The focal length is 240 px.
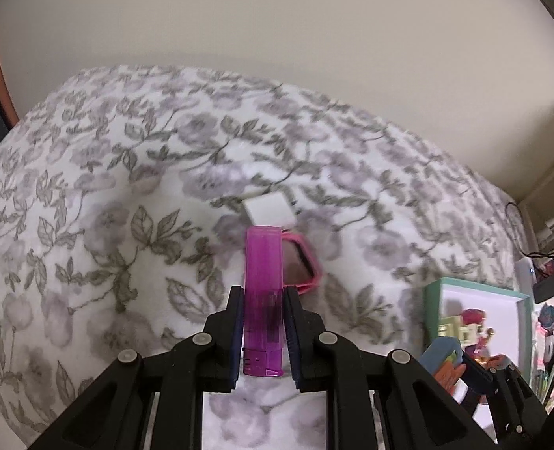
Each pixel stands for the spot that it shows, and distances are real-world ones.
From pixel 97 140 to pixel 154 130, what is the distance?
9.5 cm

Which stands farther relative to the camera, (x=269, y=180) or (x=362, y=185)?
(x=362, y=185)

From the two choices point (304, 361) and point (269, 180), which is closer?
point (304, 361)

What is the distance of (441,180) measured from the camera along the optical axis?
0.350 m

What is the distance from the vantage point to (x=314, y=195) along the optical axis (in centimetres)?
27.7

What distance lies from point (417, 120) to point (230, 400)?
53.6 cm

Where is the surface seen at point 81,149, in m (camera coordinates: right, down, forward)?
(-0.289, -0.116, 0.261)

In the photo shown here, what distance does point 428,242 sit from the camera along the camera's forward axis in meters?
0.274

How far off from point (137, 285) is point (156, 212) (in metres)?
0.081

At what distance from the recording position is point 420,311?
227 mm

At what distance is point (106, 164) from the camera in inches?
10.02

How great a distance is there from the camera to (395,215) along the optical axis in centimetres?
28.5

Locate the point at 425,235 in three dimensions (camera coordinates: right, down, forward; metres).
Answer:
(0.198, 0.013, 0.279)

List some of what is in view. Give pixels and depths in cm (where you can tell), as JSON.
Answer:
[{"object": "white blanket", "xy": [104, 197], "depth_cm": 22.8}, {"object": "translucent purple lighter", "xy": [262, 299], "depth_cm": 11.3}, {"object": "pale wall", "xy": [262, 19]}, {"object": "pink-framed mirror", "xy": [301, 264]}, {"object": "small white block", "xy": [267, 209], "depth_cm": 22.7}]

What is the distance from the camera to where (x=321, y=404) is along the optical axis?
0.168 m

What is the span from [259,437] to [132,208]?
0.259m

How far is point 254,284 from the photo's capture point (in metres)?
0.116

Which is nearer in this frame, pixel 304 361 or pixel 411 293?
pixel 304 361
